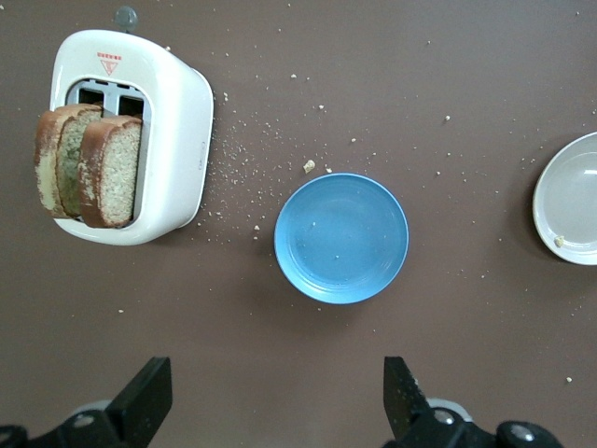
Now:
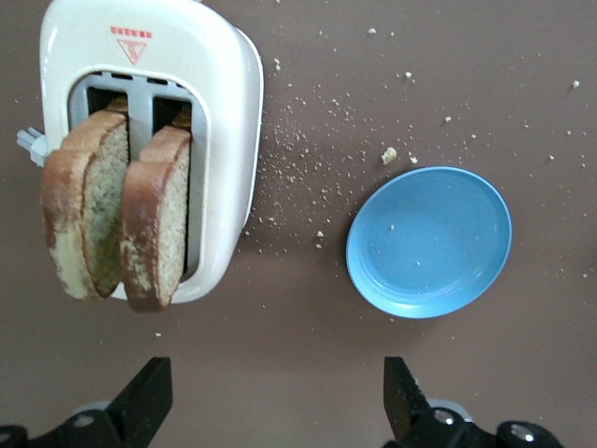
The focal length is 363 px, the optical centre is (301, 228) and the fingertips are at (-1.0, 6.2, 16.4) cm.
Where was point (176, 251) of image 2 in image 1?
[123, 195]
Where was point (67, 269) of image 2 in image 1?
[44, 182]
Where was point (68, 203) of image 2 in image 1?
[50, 138]
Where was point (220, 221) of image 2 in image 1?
[159, 182]
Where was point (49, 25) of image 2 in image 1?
[61, 51]
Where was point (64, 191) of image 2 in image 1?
[49, 131]
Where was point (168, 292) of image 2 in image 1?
[110, 216]
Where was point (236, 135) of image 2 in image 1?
[173, 124]
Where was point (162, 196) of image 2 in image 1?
[108, 141]
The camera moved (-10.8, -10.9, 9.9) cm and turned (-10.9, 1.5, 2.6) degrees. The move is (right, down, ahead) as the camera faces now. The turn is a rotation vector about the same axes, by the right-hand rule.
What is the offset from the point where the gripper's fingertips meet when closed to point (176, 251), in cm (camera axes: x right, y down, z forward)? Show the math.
In image 1: (123, 195)
Lens distortion: small
Corrected for the turn = (123, 195) rotated by (10.9, -1.5, -2.6) degrees = (102, 131)
Shift in y = 131 - 251 = -120 px
Pixels from centre = 131 - 228 = -97 px
Depth = (focal length × move down - pixels from centre × move ahead) / shift = (363 × (-10.9) - (-97) × 9.9) / (-120) = (-3956.7 - (-960.3)) / (-120) = -2996.4 / (-120) = 25.0 cm
Right of the camera = (x - centre x) × depth / focal length = (176 - 301) × 25.0 / 363 = -8.6 cm
Down from the camera = (y - centre y) × depth / focal length = (251 - 228) × 25.0 / 363 = 1.6 cm
From the fingertips = (right, down, depth) - fingertips = (-8.6, 1.6, 25.0) - (-1.0, 6.2, 16.4) = (-7.6, -4.6, 8.6) cm
Would closing now pinch that exact spot? no
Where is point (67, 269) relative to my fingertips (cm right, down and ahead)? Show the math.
In image 1: (44, 182)
Lens distortion: small
Corrected for the turn = (44, 182) rotated by (10.9, -1.5, -2.6) degrees = (15, 120)
Shift in y = 120 - 269 = -149 px
Pixels from centre = 120 - 228 = -108 px
Depth = (focal length × move down - pixels from centre × move ahead) / shift = (363 × (-10.9) - (-108) × 9.9) / (-149) = (-3956.7 - (-1069.2)) / (-149) = -2887.5 / (-149) = 19.4 cm
Right of the camera ≈ -12.7 cm
Down from the camera ≈ 2.2 cm
From the fingertips = (right, down, depth) - fingertips = (-12.7, 2.2, 19.4) - (-1.0, 6.2, 16.4) = (-11.7, -4.0, 3.0) cm
Would closing now pinch that exact spot? no
